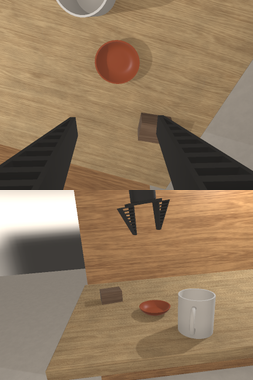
- Compute the norm of the vector from the block located at (148, 127) to the bowl located at (117, 62). [cm] Leave out the unit.
= 16
- Compute the norm of the vector from the spot at pixel (13, 96) to the spot at pixel (226, 3). [cm] Leave out the unit.
= 51
- Compute the norm of the vector from the spot at pixel (39, 76) to the spot at pixel (104, 71). [cm] Leave out the unit.
= 16
- Compute the norm of the vector from the spot at pixel (18, 79) to the spot at pixel (148, 109). [cm] Leave out the unit.
= 33
- Which of the spot at pixel (123, 42) and the spot at pixel (39, 76) is at the greater distance from the camera?
= spot at pixel (39, 76)
